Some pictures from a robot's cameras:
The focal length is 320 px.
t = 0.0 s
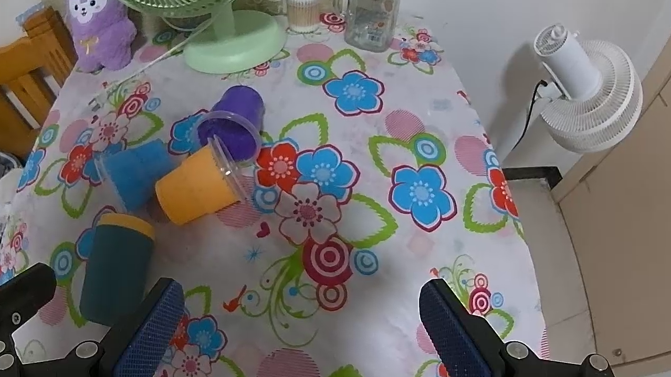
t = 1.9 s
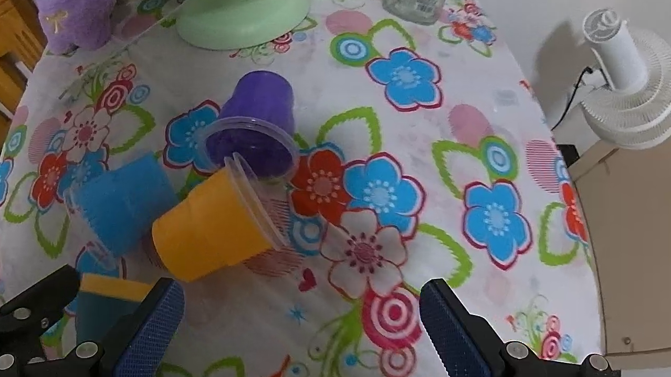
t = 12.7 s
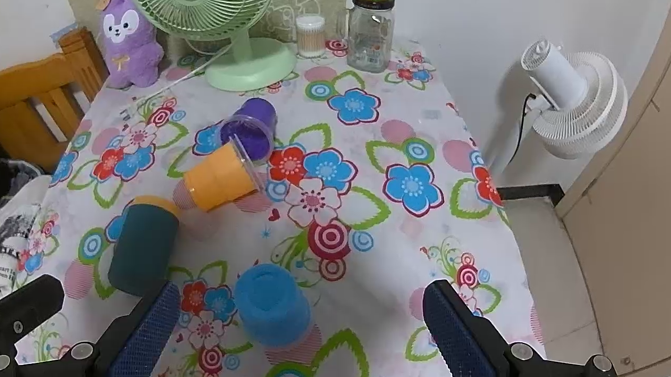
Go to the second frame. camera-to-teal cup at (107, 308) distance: 7.3 inches
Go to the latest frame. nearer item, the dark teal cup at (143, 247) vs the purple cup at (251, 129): the dark teal cup
